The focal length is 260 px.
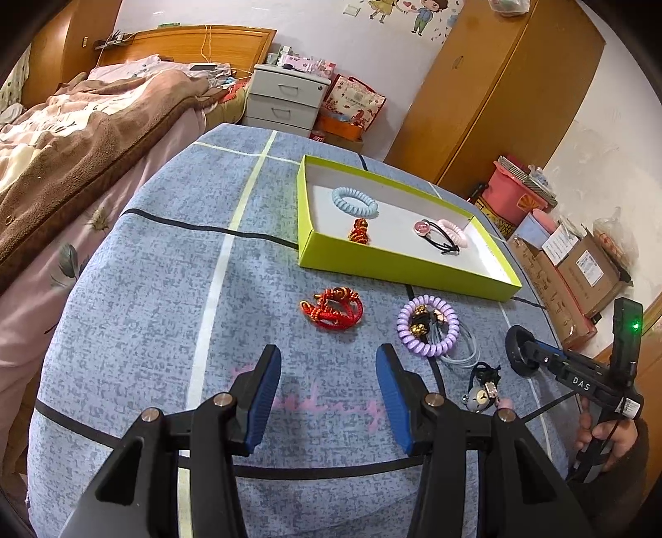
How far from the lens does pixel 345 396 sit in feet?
0.45

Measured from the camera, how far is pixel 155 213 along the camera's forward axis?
6.60 inches

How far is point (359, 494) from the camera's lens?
0.10 meters

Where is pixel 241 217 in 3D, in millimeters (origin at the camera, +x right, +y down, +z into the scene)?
(-73, -57, 203)

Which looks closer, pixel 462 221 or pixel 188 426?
pixel 188 426

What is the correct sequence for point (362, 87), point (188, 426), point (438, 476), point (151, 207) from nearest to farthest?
1. point (438, 476)
2. point (188, 426)
3. point (151, 207)
4. point (362, 87)

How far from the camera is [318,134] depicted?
52.89 inches

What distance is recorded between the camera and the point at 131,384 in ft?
0.31

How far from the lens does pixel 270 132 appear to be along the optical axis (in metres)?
0.36

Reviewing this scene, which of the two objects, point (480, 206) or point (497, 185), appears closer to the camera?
point (497, 185)

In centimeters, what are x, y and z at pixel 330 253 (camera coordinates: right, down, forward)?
(0.3, -2.3, 18.0)

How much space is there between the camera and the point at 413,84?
4.191 feet

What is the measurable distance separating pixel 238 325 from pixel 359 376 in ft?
0.26

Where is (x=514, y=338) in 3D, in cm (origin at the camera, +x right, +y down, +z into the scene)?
(19.8, 5.6, 21.2)

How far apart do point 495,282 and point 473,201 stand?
3.519 ft

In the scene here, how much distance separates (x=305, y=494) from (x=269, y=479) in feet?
0.06

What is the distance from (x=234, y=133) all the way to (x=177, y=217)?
0.747 feet

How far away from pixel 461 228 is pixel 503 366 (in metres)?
0.24

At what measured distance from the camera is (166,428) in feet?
0.20

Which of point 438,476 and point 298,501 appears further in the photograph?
point 298,501

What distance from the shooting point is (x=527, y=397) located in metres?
0.18

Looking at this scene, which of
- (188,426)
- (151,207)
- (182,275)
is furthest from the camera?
(151,207)

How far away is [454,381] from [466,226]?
0.28 meters
